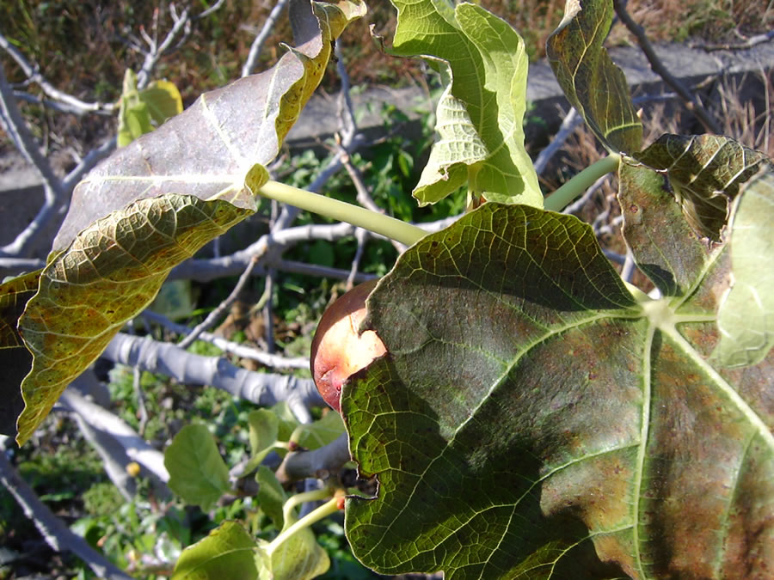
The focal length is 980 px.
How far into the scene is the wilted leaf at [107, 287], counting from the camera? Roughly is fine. 30 centimetres
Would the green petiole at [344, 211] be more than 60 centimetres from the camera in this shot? No
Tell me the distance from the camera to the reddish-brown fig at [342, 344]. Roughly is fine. 31 centimetres
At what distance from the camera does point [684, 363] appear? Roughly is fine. 30 centimetres
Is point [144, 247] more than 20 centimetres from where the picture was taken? Yes
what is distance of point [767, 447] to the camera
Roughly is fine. 28 centimetres
